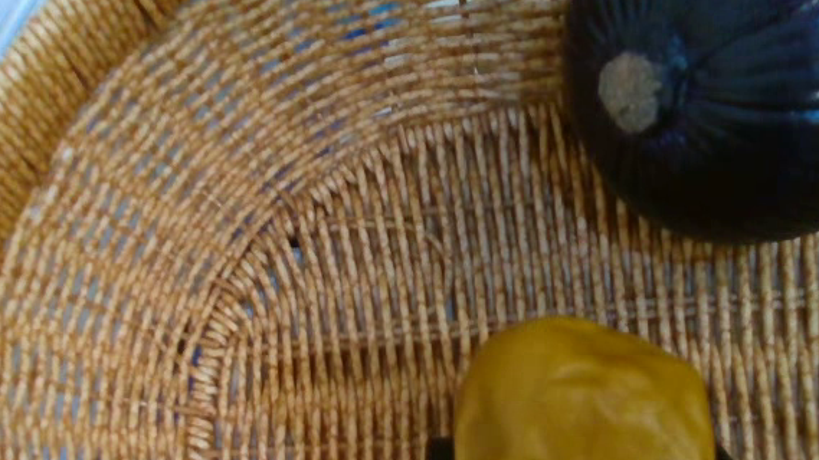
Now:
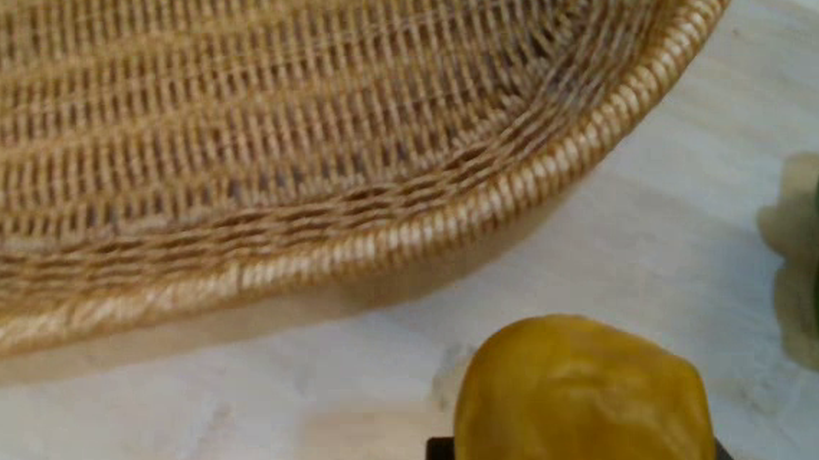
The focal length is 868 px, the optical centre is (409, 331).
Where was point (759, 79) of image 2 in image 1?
out of view
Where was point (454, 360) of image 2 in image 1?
out of view
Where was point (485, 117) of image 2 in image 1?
out of view
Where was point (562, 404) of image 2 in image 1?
moved
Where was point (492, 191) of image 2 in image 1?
out of view
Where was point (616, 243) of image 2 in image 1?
out of view
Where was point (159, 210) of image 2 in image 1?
out of view
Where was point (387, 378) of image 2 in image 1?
out of view
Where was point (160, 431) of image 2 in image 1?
out of view
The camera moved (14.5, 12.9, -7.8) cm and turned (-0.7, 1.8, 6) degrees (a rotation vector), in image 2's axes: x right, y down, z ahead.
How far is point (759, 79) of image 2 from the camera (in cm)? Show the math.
Same point in image 1: out of view, so can't triangulate
Depth ≈ 26.9 cm
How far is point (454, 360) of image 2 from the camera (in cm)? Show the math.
Same point in image 1: out of view, so can't triangulate
Depth ≈ 26.8 cm
